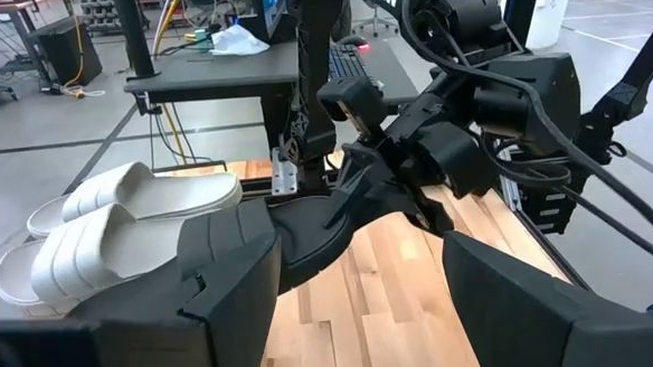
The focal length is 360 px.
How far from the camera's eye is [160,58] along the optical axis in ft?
3.635

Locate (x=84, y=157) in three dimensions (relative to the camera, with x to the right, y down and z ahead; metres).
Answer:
(-1.756, -0.190, 2.619)

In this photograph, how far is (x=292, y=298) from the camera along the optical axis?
1.795 feet

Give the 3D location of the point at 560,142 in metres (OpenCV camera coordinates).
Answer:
(0.176, -0.031, 0.268)

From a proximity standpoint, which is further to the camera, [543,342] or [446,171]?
[446,171]

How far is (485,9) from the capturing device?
0.314 m

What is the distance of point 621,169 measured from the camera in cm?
211.5

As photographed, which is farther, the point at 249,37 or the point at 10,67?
the point at 10,67

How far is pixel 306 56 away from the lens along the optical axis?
0.528 metres

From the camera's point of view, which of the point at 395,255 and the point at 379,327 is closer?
the point at 379,327

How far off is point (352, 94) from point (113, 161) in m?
2.742

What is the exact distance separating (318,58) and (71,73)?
4207 millimetres

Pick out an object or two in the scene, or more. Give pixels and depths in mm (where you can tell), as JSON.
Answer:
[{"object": "white slides", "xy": [115, 224]}, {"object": "held black slide", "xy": [325, 234], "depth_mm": 309}]

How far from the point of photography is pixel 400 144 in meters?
0.309

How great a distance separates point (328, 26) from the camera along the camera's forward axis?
0.503 metres

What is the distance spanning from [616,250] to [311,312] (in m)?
1.743

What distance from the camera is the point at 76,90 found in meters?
3.588

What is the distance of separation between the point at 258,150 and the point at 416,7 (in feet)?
7.515
